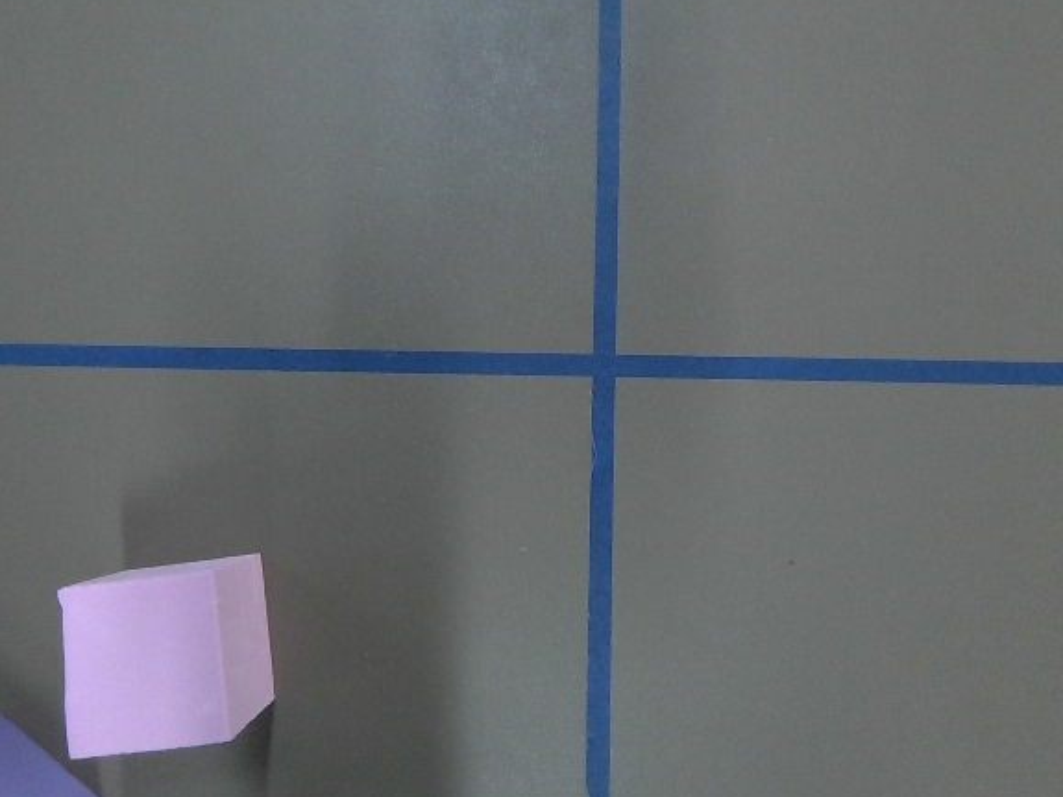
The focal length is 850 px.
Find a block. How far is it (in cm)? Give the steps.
Location: (169, 670)
Edge pixels: (65, 667), (269, 645)
Span in pixels = √((269 − 65)² + (667 − 645)²) = 205 px
Real span ≈ 8.1 cm
Depth = focal length × real span ÷ span in pixels = 850 × 8.1 ÷ 205 = 33.6 cm
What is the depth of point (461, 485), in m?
0.38
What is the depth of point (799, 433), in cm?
37.3
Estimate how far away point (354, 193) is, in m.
0.39
